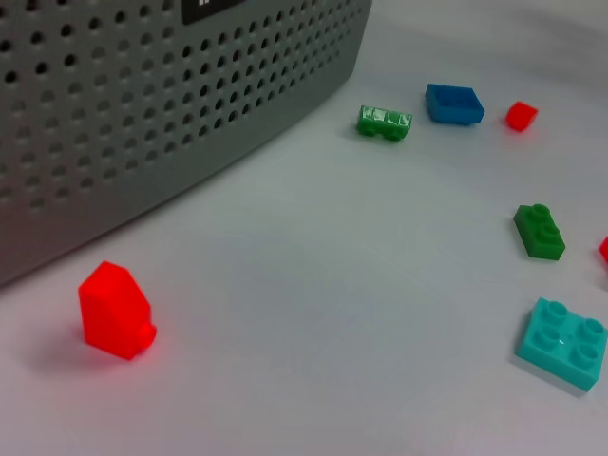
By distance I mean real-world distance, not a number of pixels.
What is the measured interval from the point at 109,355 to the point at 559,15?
55.4 cm

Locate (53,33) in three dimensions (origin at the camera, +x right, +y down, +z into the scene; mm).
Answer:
(-76, -62, 183)

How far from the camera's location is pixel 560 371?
241 mm

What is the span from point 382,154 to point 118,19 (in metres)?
0.188

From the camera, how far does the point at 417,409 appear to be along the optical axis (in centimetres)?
22.1

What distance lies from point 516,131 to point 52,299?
1.012 feet

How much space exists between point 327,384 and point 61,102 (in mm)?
140

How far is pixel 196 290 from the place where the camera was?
249 mm

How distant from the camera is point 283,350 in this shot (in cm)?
23.3

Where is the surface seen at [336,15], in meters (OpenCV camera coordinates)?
(0.022, -0.121, 0.324)

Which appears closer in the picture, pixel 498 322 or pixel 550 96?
pixel 498 322

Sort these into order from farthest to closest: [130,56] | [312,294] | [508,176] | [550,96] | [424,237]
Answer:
1. [550,96]
2. [508,176]
3. [424,237]
4. [312,294]
5. [130,56]

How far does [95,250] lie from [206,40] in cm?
10.3

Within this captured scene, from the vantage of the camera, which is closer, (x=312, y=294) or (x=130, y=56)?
(x=130, y=56)

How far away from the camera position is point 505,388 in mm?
235

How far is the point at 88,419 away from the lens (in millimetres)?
200

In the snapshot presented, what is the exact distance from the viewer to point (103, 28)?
19.5 centimetres

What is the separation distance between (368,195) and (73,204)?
15.4cm

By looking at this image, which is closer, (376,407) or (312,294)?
(376,407)

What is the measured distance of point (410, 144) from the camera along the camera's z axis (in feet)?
1.187

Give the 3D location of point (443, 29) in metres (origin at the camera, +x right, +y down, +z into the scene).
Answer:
(0.126, -0.176, 0.508)

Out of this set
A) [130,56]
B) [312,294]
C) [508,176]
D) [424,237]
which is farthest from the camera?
[508,176]

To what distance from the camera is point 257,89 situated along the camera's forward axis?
0.289 m
